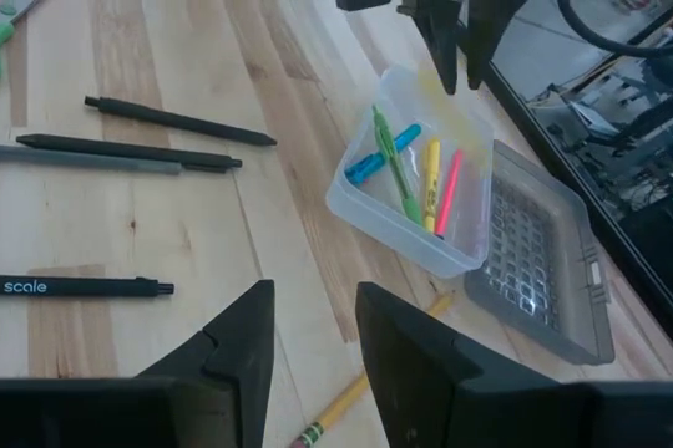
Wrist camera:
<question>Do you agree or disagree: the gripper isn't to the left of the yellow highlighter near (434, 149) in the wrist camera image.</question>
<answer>disagree</answer>
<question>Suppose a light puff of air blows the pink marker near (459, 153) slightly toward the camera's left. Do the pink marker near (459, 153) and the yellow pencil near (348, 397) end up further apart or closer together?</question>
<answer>closer together</answer>
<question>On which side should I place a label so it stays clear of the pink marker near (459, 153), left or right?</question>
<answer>left</answer>
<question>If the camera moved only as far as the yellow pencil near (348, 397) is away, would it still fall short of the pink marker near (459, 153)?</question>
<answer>yes</answer>
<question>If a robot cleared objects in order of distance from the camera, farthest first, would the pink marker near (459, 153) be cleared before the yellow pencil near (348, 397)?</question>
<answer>yes</answer>
